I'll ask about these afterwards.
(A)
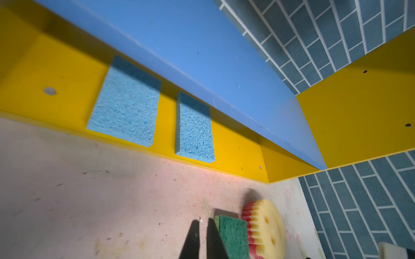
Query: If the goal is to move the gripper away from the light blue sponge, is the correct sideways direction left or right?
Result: Right.
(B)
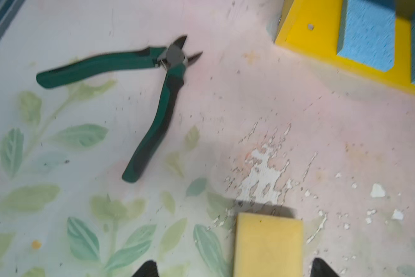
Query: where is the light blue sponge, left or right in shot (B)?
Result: Right.
